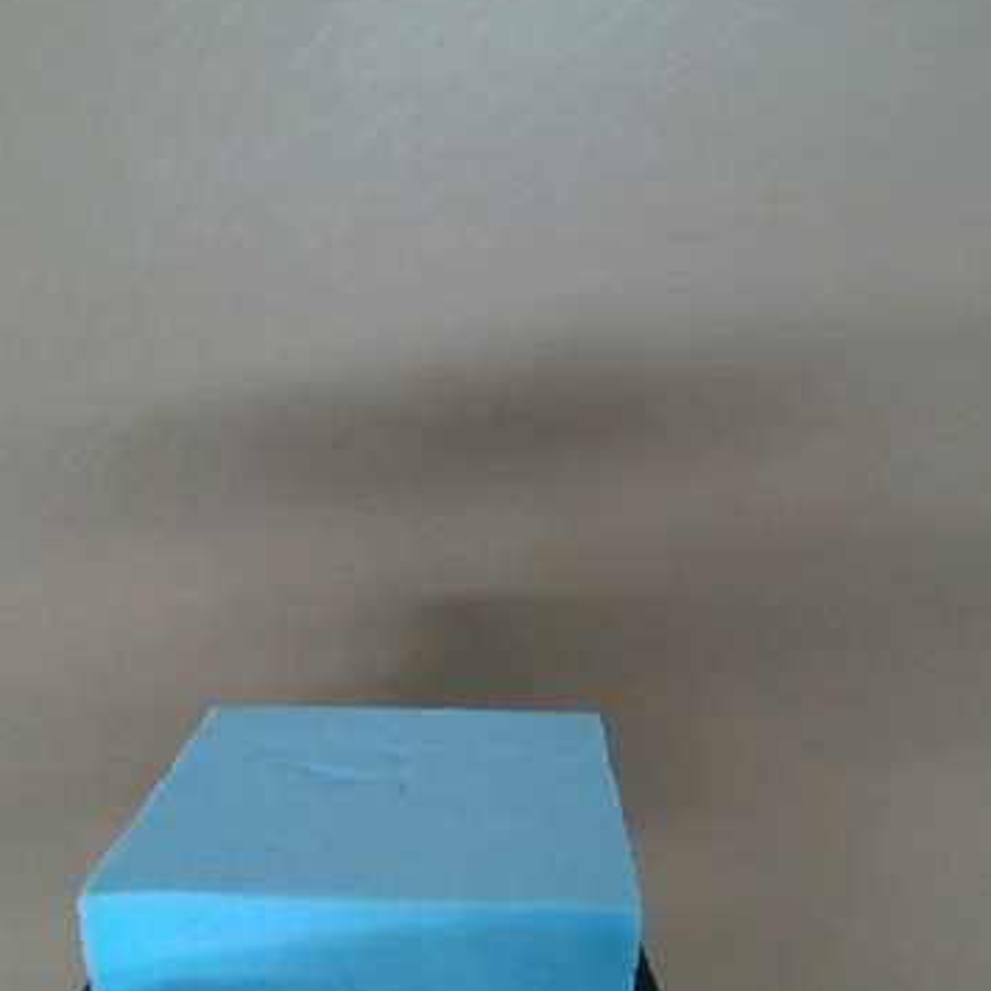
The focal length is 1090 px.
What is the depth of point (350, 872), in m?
0.120
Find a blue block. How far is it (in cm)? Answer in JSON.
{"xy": [367, 917], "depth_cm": 11.5}
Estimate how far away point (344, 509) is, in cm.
26.5
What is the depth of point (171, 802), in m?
0.138
